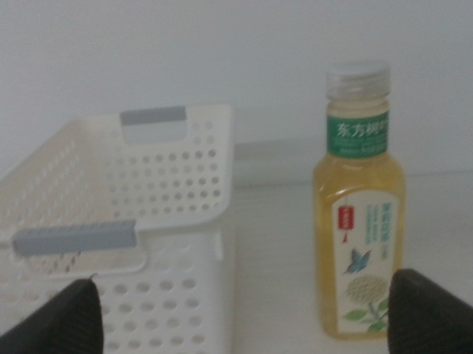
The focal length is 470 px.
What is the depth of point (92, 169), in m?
0.52
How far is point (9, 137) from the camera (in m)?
0.62
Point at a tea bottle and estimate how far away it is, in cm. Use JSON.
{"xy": [358, 208], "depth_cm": 30.8}
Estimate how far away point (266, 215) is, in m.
0.57
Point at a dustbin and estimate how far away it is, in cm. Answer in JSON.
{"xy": [105, 245], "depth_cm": 27.2}
